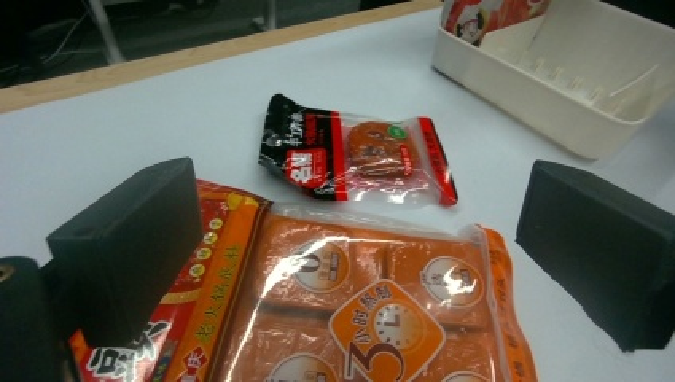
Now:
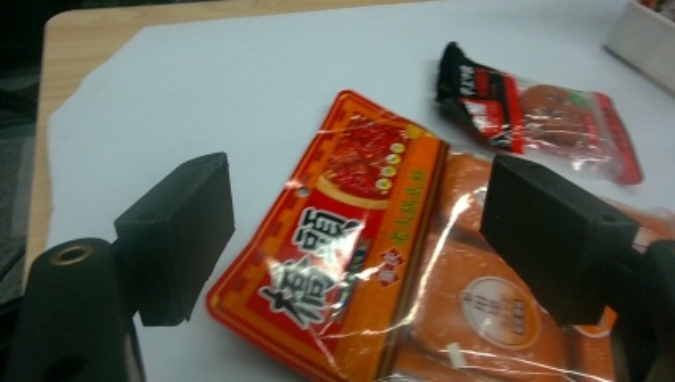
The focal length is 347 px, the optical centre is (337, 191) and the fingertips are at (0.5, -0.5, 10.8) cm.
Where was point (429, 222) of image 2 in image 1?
[237, 306]
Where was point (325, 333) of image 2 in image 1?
out of view
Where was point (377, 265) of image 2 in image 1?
[179, 372]
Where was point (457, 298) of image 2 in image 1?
out of view
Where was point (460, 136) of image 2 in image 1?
[289, 191]
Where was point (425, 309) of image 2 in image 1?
out of view
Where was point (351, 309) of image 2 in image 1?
out of view
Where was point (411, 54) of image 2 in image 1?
[244, 110]
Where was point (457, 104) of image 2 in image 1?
[277, 161]
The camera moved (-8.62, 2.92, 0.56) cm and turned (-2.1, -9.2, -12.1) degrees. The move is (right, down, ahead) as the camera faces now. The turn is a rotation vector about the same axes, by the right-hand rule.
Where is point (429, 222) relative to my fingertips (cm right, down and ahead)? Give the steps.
Match in image 1: (237, 306)
Lens distortion: small
Corrected for the turn = (237, 306) rotated by (2.1, 9.2, 12.1) degrees = (276, 272)
Parallax in x = 276 - 429 = -153 px
Pixels from centre = 276 - 337 = -61 px
Depth = (focal length * move right - pixels from centre * move ahead) / parallax = (347 * (-8.62) - (-61) * 0.56) / (-153) = (-2991.14 - (-34.16)) / (-153) = -2956.98 / (-153) = 19.3 cm
Right of the camera = (x - centre x) * depth / focal length = (429 - 337) * 19.3 / 347 = 5.1 cm
Down from the camera = (y - centre y) * depth / focal length = (222 - 191) * 19.3 / 347 = 1.7 cm
Offset = (right, down, depth) - fingertips = (5.1, 1.7, 19.3) - (0.5, -0.5, 10.8) = (4.6, 2.2, 8.5) cm
Between the fingers? no
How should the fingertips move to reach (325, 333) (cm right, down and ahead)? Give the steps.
Match in image 1: out of view, so can't triangulate
Depth ~ 15.6 cm
Right of the camera = (x - centre x) * depth / focal length = (325 - 337) * 15.6 / 347 = -0.5 cm
Down from the camera = (y - centre y) * depth / focal length = (333 - 191) * 15.6 / 347 = 6.4 cm
Offset = (right, down, depth) - fingertips = (-0.5, 6.4, 15.6) - (0.5, -0.5, 10.8) = (-1.0, 6.9, 4.8) cm
Between the fingers? no
